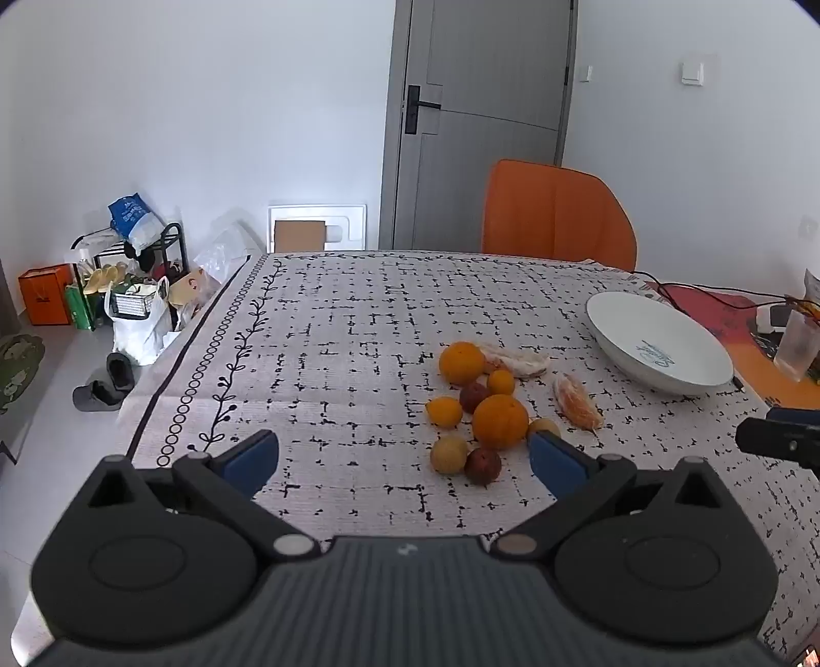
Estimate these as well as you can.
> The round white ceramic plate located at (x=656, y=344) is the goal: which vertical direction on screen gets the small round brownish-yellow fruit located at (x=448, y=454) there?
Up.
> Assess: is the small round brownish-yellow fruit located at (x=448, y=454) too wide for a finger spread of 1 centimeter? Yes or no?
Yes.
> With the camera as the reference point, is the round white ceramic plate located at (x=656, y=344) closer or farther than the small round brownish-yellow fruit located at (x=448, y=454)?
Farther.
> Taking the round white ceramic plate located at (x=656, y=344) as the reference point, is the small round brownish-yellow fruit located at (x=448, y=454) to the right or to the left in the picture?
Left.
